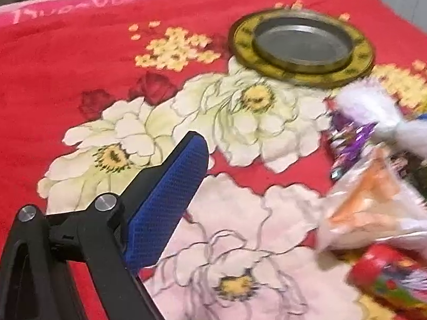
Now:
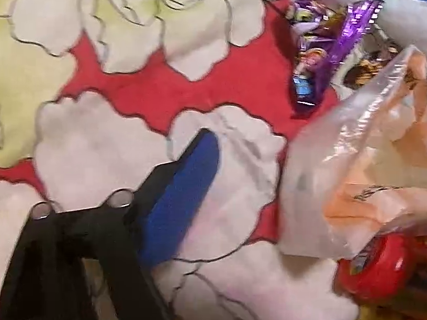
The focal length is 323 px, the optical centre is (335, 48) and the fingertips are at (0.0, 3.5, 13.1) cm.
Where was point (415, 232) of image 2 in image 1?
[395, 244]
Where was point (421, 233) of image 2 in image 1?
[400, 246]
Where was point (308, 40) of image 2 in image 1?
[340, 149]
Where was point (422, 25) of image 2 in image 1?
[415, 136]
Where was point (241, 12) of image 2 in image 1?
[305, 138]
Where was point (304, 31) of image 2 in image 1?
[338, 144]
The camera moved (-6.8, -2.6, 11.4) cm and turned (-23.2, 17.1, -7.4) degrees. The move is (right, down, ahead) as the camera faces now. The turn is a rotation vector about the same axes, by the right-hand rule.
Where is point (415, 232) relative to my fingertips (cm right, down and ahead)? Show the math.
In image 1: (395, 244)
Lens distortion: too large to triangulate
Estimated depth ≈ 11.2 cm
Right of the camera ≈ 3.2 cm
Down from the camera ≈ 7.4 cm
From the fingertips = (right, down, depth) - fingertips = (3.2, 7.4, 11.2) - (0.0, 3.5, 13.1) = (3.2, 3.9, -1.9) cm
Between the fingers? no
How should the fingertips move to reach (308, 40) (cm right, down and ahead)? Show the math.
In image 1: (340, 149)
Lens distortion: small
With the camera's turn undone = (340, 149) rotated by (23.2, -17.1, 7.4) degrees = (237, 9)
Disparity in x = 237 - 308 = -71 px
Pixels from centre = 237 - 335 = -98 px
Depth = (focal length * move right - pixels from centre * move ahead) / disparity = (323 * (-6.8) - (-98) * 11.4) / (-71) = (-2196.4 - (-1117.2)) / (-71) = -1079.2 / (-71) = 15.2 cm
Right of the camera = (x - centre x) * depth / focal length = (308 - 335) * 15.2 / 323 = -1.3 cm
Down from the camera = (y - centre y) * depth / focal length = (40 - 48) * 15.2 / 323 = -0.4 cm
From the fingertips = (right, down, depth) - fingertips = (-1.3, -0.4, 15.2) - (0.0, 3.5, 13.1) = (-1.3, -3.9, 2.1) cm
Between the fingers? no
